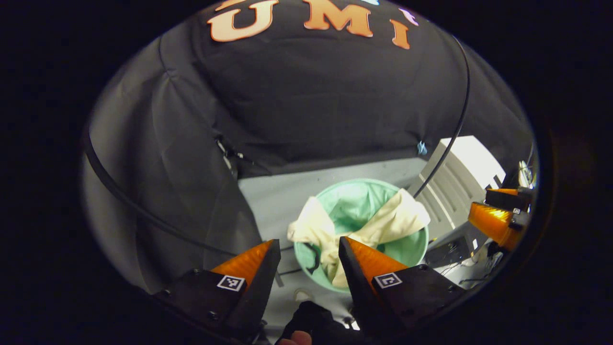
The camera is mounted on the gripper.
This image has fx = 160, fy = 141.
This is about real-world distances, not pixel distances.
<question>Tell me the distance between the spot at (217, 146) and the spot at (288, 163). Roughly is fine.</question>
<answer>About 21 inches.</answer>
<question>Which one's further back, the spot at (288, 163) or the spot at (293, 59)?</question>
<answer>The spot at (288, 163), I'd say.</answer>
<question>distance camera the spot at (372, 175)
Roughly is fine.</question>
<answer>The depth is 44 inches.</answer>
